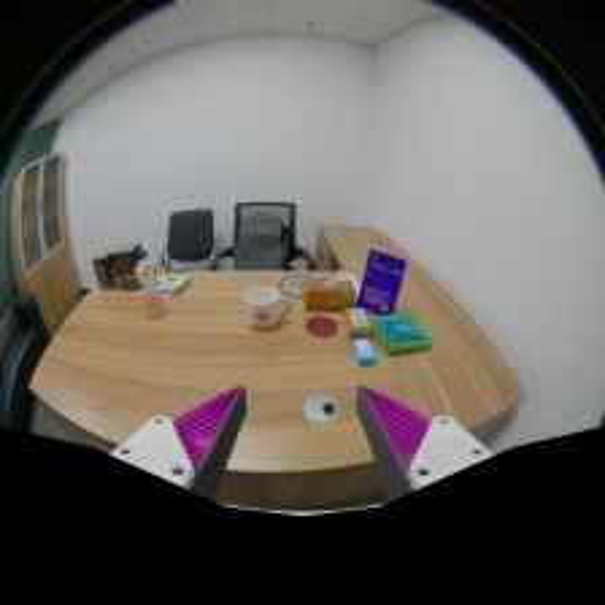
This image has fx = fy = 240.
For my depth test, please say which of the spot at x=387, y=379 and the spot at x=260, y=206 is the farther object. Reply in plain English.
The spot at x=260, y=206 is more distant.
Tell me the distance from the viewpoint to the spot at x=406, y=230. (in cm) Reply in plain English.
Maybe 128.2 cm.
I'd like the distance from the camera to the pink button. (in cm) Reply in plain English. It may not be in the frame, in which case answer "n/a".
n/a
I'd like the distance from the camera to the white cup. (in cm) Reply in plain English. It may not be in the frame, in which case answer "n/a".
About 58.3 cm.
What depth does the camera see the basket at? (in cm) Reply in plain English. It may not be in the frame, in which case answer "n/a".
n/a
